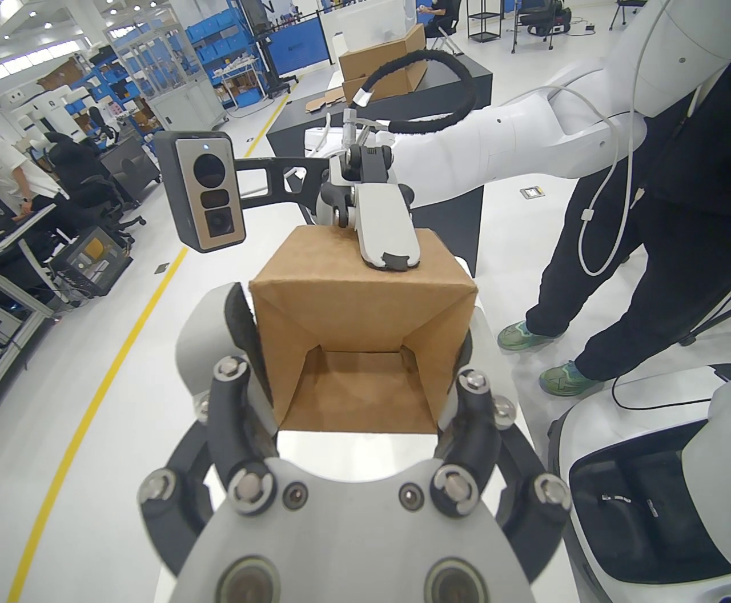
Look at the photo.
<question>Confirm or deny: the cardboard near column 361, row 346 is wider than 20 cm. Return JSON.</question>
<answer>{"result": false}</answer>
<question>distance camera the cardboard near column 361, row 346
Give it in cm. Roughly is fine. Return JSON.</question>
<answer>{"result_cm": 12}</answer>
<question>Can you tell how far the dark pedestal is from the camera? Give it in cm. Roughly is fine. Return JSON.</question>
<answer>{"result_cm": 111}</answer>
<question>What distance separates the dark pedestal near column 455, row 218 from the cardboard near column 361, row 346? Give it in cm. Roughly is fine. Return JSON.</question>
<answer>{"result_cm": 114}</answer>
